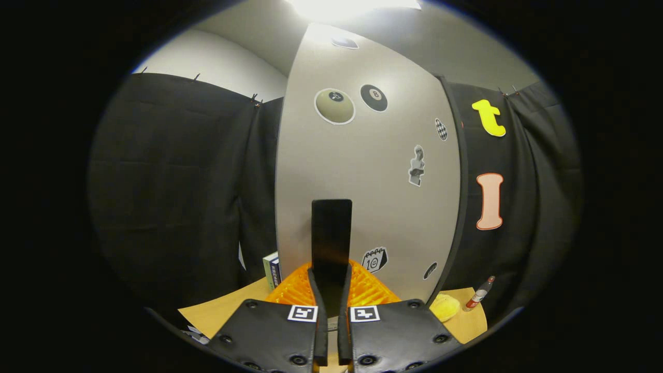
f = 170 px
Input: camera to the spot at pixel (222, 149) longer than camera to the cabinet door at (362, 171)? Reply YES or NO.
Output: YES.
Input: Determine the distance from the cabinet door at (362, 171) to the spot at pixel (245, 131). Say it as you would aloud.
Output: Ninety-nine centimetres.
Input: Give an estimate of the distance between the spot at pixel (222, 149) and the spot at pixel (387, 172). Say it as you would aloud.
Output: Ninety-four centimetres.
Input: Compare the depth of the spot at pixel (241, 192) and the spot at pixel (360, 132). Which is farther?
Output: The spot at pixel (241, 192).
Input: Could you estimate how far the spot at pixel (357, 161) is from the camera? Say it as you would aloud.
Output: Seventeen centimetres.
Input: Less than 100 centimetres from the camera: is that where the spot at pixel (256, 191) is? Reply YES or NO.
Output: YES.
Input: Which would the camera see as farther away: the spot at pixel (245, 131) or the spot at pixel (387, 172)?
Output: The spot at pixel (245, 131).
